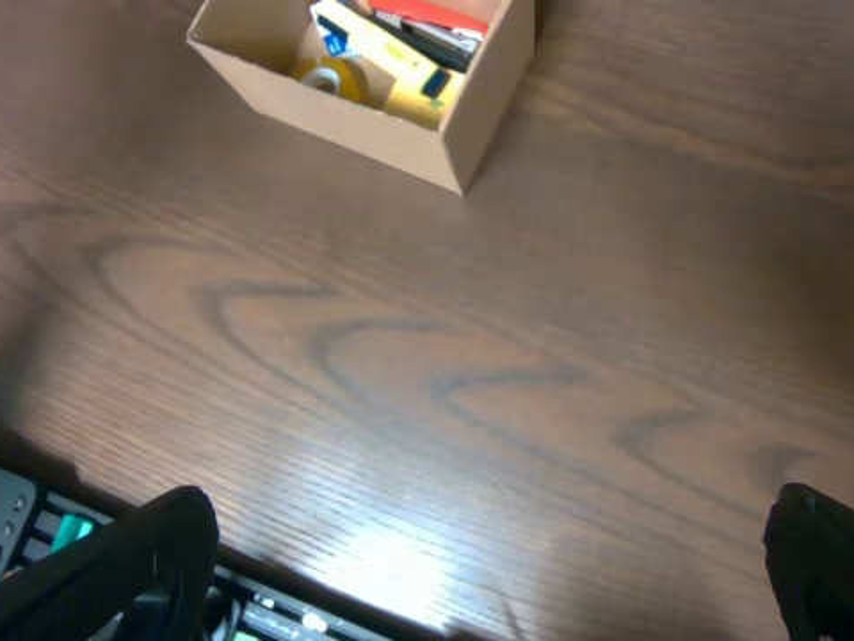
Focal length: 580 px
1. Find the distance between the box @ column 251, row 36 and the camera.
Approx. 416 millimeters.
2. Move the jaws to point at the box: how far each way?
170 millimeters left, 84 millimeters up.
